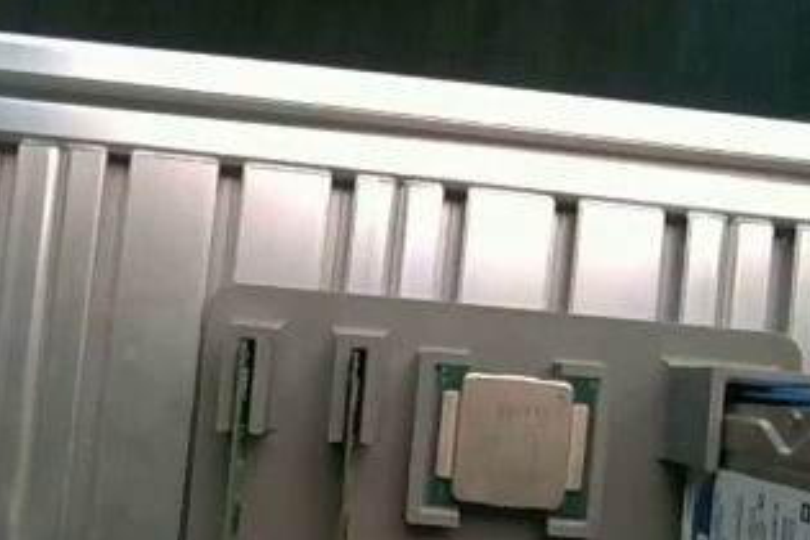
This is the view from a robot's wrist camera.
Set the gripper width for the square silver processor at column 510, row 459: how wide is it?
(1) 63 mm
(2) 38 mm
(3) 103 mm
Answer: 2
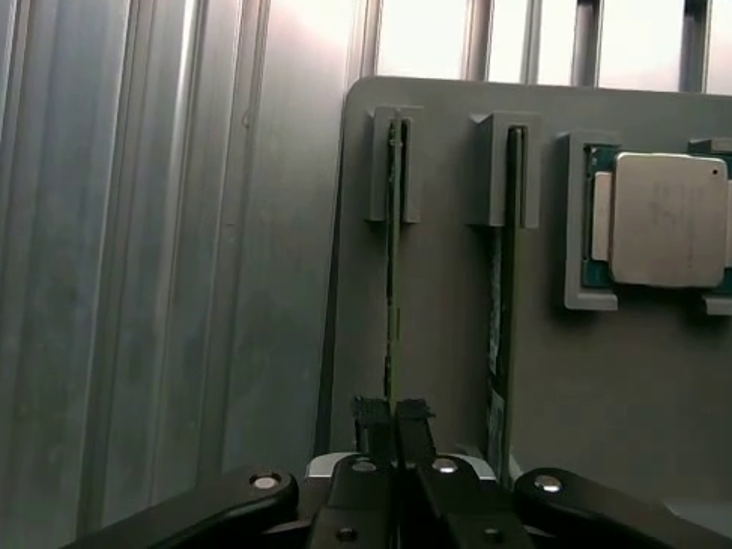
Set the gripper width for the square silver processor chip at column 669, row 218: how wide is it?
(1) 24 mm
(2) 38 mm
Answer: 2
